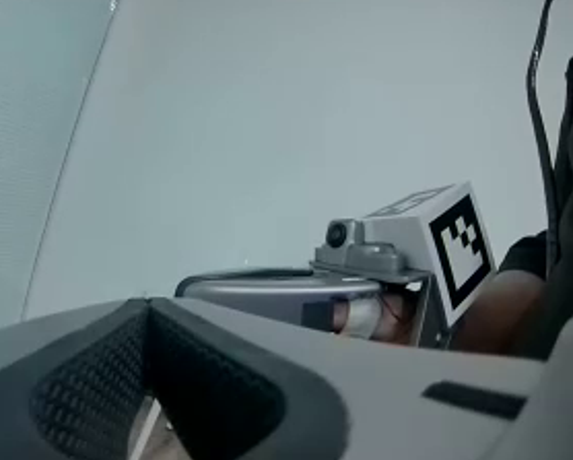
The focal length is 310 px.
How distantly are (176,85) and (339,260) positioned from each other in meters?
1.519

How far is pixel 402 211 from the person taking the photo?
0.226 m

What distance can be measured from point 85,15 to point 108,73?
0.343 meters

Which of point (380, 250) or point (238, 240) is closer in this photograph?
point (380, 250)

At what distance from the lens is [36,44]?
0.858m

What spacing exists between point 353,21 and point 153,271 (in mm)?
1595

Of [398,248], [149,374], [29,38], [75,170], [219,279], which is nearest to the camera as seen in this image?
[149,374]

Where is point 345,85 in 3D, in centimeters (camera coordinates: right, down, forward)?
(30.8, -64.6, 143.1)

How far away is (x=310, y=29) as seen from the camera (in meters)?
1.428

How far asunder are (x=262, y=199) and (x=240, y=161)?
0.201 m

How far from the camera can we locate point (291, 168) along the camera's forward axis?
4.707 feet

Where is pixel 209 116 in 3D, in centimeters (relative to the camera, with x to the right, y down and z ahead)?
(-35.0, -54.8, 142.8)

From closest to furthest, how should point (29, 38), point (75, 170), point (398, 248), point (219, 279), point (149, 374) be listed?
point (149, 374) < point (219, 279) < point (398, 248) < point (29, 38) < point (75, 170)

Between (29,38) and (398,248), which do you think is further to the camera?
(29,38)

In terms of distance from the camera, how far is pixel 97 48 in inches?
48.60

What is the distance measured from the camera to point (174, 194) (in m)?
1.432

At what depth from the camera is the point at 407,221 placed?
20.8cm

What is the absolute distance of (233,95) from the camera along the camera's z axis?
1.427m

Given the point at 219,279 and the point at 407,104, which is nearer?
the point at 219,279

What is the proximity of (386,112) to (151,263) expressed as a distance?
51.43 inches

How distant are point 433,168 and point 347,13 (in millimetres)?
848

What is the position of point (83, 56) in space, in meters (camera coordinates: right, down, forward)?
(-0.963, -0.863, 1.154)

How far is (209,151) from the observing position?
1.430 m
